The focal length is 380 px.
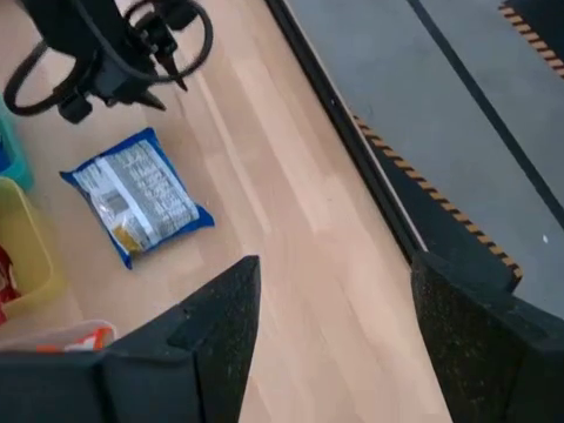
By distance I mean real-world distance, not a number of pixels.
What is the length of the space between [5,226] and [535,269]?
5.806 ft

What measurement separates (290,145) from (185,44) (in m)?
0.22

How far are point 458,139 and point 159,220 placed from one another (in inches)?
63.20

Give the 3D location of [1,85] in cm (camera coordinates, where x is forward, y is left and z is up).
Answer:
(49.6, 35.7, 16.1)

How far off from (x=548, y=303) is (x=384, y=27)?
1462 millimetres

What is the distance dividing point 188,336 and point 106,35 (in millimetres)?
340

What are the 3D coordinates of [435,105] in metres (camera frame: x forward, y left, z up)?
(1.734, -0.716, 0.496)

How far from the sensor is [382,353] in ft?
1.51

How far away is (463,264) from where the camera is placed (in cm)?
144.2

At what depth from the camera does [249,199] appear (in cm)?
49.8

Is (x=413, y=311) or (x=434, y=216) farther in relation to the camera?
(x=434, y=216)

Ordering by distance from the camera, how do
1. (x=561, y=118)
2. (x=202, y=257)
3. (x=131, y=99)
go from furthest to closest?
(x=561, y=118) → (x=202, y=257) → (x=131, y=99)

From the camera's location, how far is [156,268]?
450 millimetres

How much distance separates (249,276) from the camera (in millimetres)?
90

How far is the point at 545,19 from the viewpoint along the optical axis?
2.10 meters

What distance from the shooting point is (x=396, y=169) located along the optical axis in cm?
153.1

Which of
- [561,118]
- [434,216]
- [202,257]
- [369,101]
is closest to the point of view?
[202,257]

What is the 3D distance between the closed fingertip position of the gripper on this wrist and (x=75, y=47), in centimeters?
30.8

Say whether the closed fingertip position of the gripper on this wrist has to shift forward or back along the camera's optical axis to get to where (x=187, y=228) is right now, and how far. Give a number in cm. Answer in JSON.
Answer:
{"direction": "forward", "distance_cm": 34.7}

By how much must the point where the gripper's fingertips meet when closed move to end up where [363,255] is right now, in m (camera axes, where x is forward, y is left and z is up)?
(0.390, -0.093, -0.040)

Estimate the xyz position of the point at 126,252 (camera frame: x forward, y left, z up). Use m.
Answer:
(0.424, 0.170, -0.044)

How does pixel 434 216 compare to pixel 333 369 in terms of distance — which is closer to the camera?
pixel 333 369

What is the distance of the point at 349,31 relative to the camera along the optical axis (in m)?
1.81

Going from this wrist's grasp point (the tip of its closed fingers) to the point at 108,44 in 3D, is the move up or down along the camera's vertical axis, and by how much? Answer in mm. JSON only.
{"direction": "up", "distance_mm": 160}

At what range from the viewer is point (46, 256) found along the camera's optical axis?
37.7 centimetres

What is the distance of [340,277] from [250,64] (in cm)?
34.1

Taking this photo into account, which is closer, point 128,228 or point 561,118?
point 128,228
